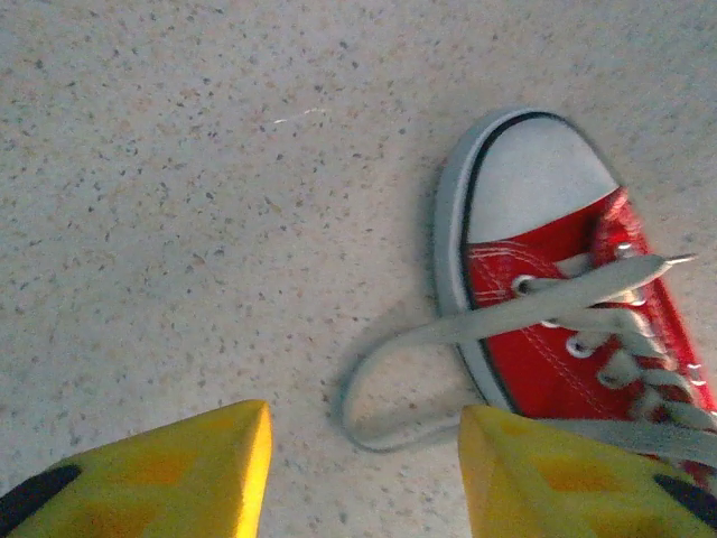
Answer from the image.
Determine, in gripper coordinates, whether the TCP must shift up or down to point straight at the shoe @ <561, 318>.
Down
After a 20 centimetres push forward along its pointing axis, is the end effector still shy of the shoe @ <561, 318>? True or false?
False
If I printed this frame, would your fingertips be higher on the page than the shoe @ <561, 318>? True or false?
False
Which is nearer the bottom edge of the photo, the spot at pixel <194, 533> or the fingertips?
The spot at pixel <194, 533>
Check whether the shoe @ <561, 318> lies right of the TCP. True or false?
True
